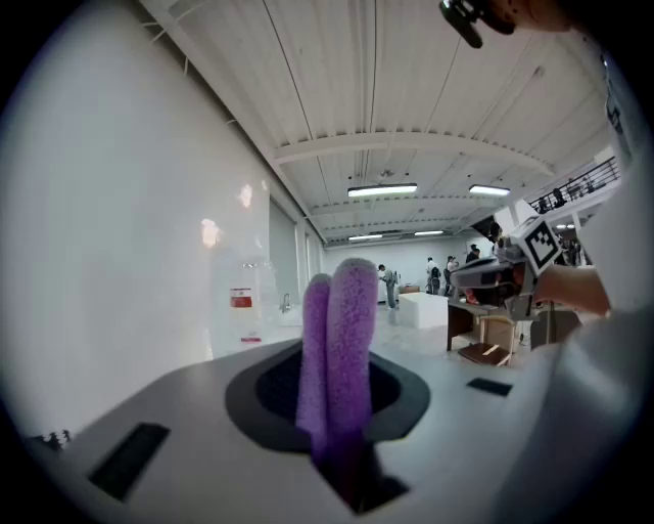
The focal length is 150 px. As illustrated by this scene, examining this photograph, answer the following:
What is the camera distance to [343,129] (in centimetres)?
145.0

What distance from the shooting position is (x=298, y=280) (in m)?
3.198

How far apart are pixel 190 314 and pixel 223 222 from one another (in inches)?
27.99

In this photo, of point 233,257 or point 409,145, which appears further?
point 409,145

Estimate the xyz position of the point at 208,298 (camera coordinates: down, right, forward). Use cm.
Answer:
(24.3, -77.4, 87.0)

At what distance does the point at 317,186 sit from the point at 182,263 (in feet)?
7.947

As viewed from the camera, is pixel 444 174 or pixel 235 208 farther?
pixel 444 174

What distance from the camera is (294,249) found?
3189 mm

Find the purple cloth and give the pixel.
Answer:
(336, 348)

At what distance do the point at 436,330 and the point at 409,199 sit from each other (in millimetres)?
2787

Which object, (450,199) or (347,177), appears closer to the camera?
(347,177)

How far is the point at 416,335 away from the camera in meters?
2.374

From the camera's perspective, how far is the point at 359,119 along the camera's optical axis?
1.318 metres

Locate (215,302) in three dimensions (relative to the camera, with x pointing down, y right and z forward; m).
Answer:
(0.280, -0.759, 0.912)

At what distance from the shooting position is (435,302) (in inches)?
102.57

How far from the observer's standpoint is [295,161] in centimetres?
191.2

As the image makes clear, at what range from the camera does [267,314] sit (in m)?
0.799

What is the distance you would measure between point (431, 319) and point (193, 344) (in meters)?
3.518
